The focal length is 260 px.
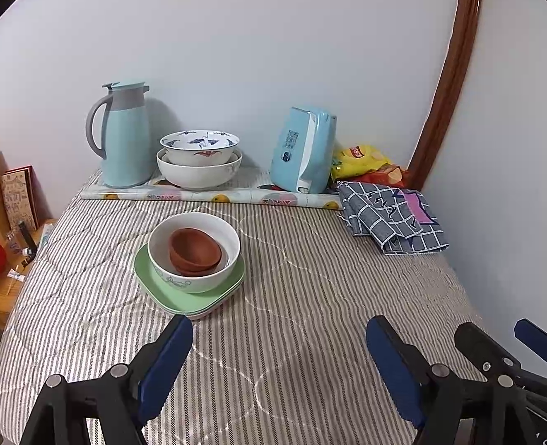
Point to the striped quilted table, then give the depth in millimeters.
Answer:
[284,277], 397 millimeters

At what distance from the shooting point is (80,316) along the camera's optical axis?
0.861ft

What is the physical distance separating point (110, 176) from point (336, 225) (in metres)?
0.523

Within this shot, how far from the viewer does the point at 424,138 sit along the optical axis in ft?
2.298

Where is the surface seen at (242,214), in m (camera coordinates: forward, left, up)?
(0.510, 0.063, 0.017)

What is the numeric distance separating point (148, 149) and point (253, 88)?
0.964 feet

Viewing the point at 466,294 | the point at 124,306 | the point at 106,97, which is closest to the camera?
the point at 124,306

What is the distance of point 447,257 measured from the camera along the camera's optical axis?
0.643 metres

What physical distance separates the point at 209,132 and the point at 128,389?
62.9 cm

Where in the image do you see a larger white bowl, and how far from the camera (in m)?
(198,171), 0.475 m

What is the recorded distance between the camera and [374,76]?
23.41 inches

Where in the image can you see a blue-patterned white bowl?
(199,144)

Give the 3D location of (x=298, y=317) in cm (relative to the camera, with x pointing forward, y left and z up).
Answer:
(33.8, -3.5, -13.2)

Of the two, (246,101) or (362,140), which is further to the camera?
(362,140)

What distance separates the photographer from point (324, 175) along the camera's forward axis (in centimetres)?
59.6

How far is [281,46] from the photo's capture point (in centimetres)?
52.4

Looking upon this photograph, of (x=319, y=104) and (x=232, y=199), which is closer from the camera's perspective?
(x=232, y=199)

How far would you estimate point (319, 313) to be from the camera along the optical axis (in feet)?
1.137

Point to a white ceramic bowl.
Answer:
(187, 281)

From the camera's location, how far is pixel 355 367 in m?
0.283

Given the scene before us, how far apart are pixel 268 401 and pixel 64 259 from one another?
40.0cm

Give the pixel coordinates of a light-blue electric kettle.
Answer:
(126, 142)
